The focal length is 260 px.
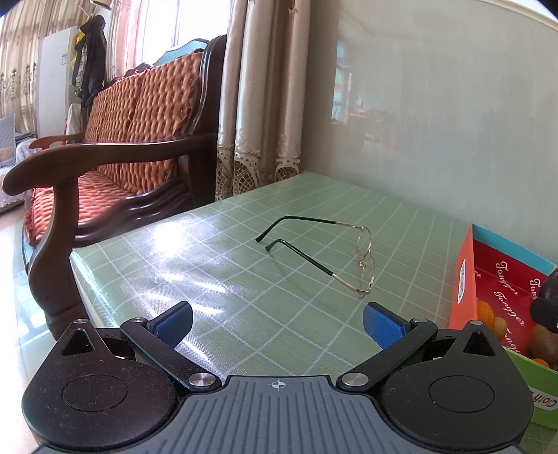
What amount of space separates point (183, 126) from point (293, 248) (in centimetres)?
57.8

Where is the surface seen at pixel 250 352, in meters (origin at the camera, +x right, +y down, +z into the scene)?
(-0.020, 0.077, 0.171)

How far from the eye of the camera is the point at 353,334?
192 millimetres

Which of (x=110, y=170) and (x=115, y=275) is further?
(x=110, y=170)

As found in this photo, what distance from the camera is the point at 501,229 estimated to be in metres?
0.408

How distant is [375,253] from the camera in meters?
0.304

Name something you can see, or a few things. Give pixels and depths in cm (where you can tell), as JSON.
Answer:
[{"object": "green checked tabletop", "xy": [216, 279], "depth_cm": 23.7}, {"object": "brown fuzzy fruit", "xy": [544, 342]}]

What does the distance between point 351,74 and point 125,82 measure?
3.534 ft

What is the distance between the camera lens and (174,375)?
6.1 cm

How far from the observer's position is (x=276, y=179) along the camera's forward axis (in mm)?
645

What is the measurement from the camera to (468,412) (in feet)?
0.128

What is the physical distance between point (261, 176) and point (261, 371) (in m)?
0.541

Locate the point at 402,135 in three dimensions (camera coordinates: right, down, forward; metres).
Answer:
(0.272, -0.234, 0.493)

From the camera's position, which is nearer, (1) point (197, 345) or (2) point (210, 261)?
(1) point (197, 345)

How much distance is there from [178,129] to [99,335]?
724 millimetres

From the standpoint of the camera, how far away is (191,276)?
23.8 centimetres

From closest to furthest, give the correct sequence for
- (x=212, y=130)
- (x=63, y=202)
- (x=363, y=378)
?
(x=363, y=378) < (x=63, y=202) < (x=212, y=130)

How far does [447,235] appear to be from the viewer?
1.233ft
